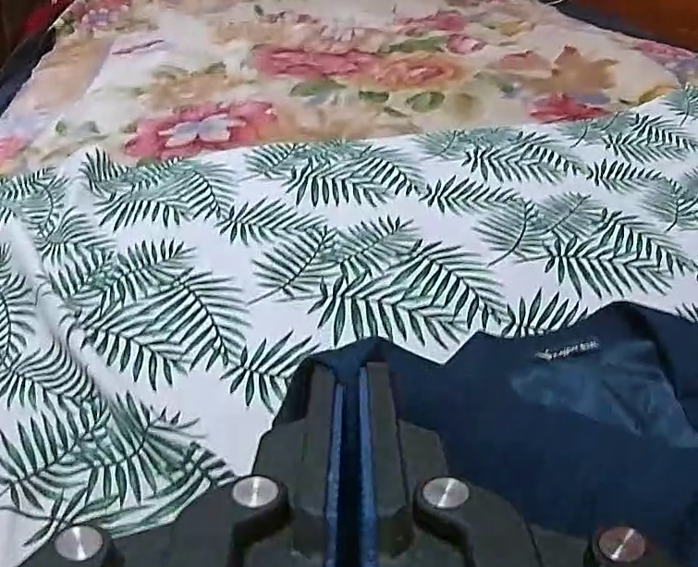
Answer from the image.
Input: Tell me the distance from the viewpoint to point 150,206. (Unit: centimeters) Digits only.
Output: 55.0
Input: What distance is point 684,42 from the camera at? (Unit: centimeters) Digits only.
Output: 111.9
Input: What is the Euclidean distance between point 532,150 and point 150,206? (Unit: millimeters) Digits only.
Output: 450
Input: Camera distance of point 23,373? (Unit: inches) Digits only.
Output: 14.4
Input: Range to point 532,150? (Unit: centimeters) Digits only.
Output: 66.1
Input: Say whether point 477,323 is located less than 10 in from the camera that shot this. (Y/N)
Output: N
